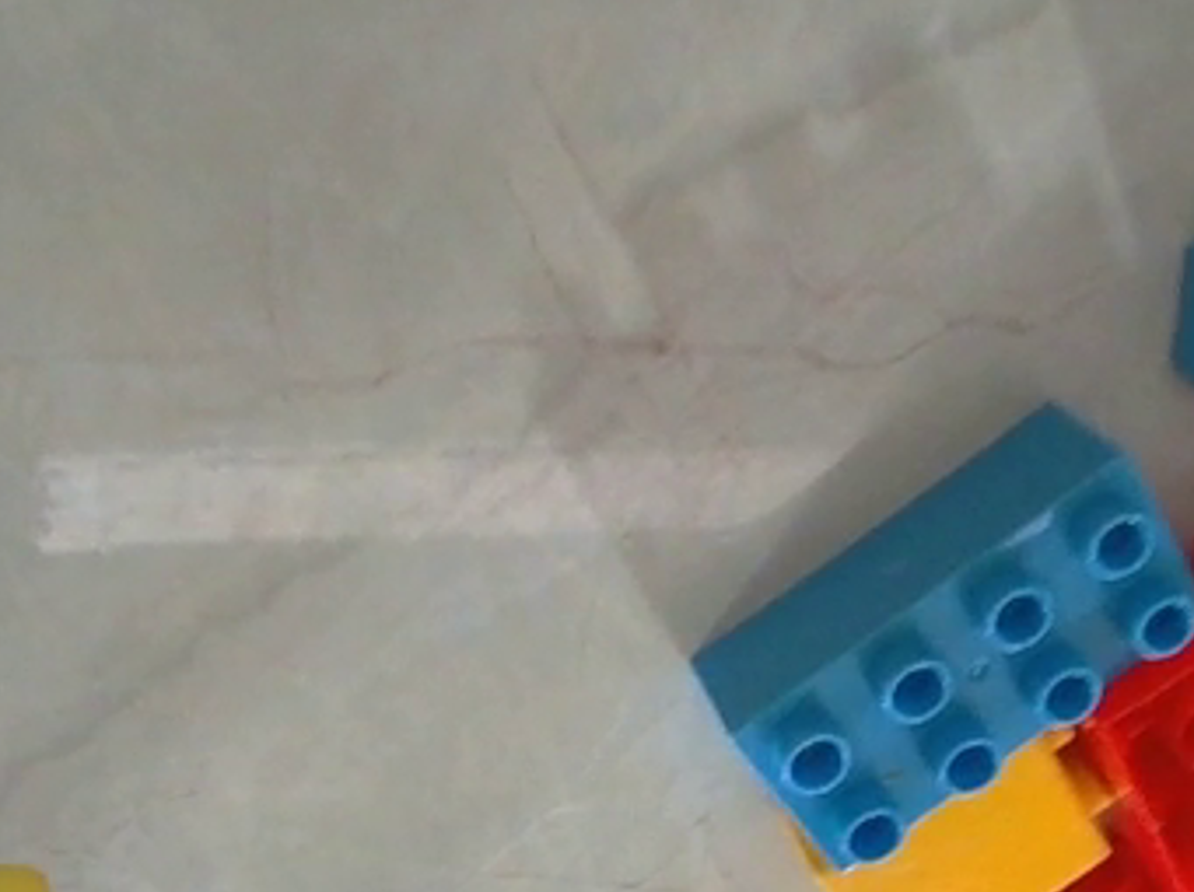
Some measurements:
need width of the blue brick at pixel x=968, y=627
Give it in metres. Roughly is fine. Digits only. 0.04
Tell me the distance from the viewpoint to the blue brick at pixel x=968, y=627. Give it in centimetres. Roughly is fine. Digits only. 18
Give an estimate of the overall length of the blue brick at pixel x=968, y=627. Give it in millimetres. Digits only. 63
